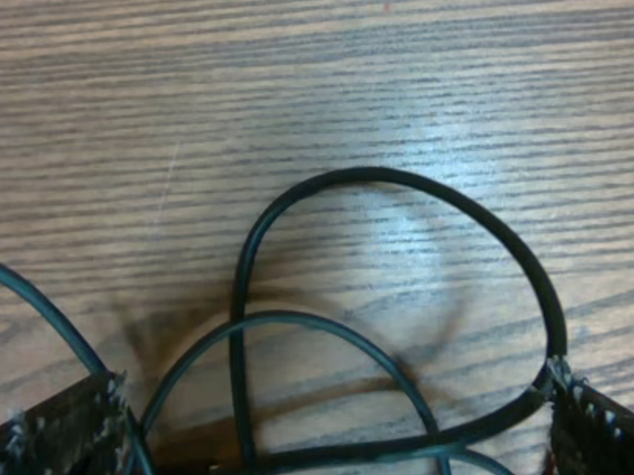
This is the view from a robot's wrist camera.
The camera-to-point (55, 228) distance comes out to 0.177 m.
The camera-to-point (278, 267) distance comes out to 0.173 m.
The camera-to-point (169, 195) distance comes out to 0.175 m.
